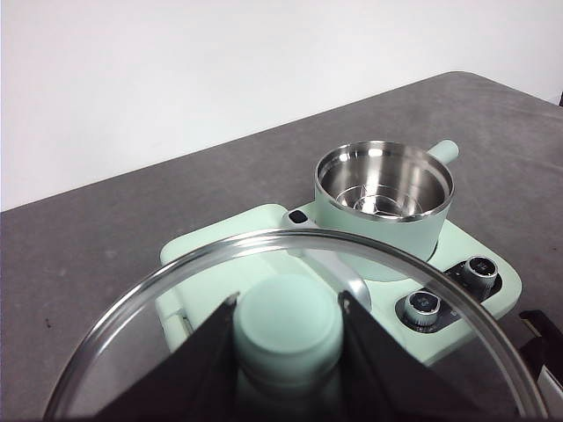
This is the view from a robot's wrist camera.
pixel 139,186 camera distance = 70.3cm
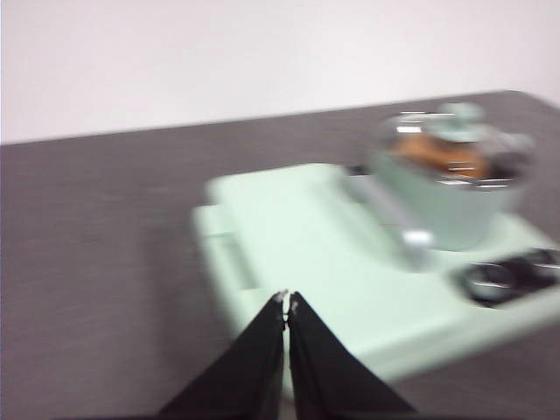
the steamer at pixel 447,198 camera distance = 39.5cm
